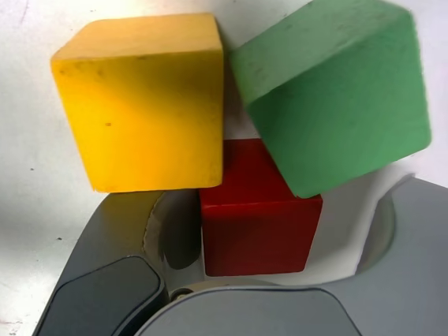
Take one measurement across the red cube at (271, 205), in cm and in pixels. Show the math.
Actual span ≈ 3.8 cm
Opposite edges: (201, 209), (321, 203)
Span in pixels = √((321 - 201)² + (209 - 203)²) = 120 px
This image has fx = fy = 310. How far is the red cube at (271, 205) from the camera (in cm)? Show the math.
Depth = focal length · actual span / span in pixels = 310 · 3.8 / 120 = 9.8 cm
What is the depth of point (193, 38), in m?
0.077
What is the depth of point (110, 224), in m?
0.086
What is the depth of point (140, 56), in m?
0.070
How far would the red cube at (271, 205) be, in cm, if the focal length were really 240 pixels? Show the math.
Depth = focal length · actual span / span in pixels = 240 · 3.8 / 120 = 7.6 cm
